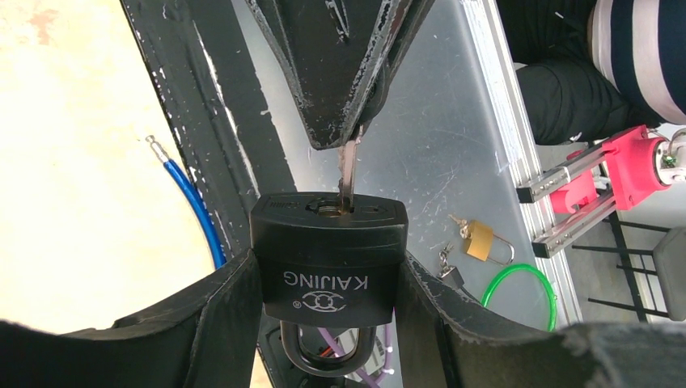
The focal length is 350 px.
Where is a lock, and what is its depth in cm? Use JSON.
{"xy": [329, 254], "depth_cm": 11.8}
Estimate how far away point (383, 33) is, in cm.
9.1
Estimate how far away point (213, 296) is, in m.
0.09
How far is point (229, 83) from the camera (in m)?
0.41
